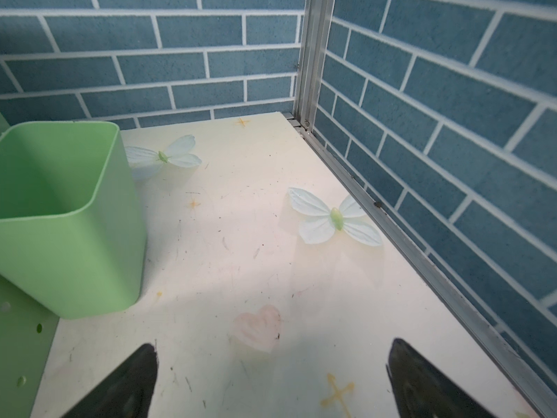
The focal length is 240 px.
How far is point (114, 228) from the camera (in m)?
0.143
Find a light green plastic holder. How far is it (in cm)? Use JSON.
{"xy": [64, 196], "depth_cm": 18.9}
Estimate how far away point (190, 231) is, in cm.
24.4
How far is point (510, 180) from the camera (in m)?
0.200
